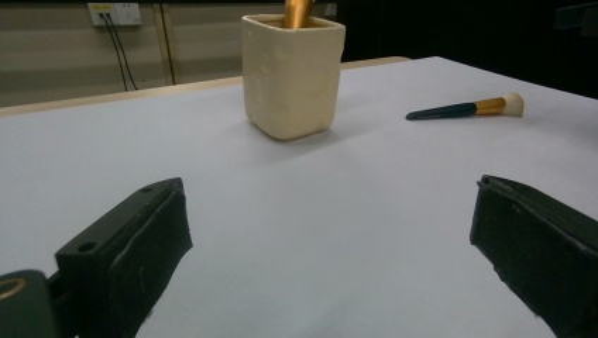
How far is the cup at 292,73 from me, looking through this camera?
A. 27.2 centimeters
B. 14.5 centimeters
A.
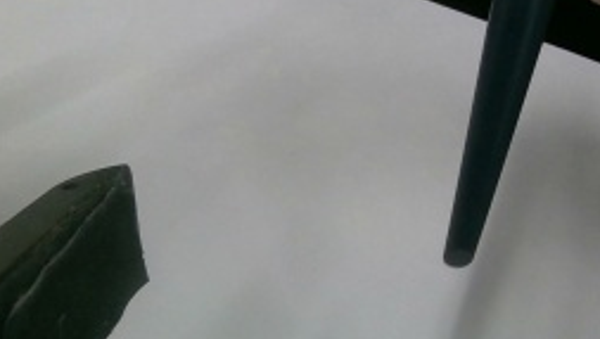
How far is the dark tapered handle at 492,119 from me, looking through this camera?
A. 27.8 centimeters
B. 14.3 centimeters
B.
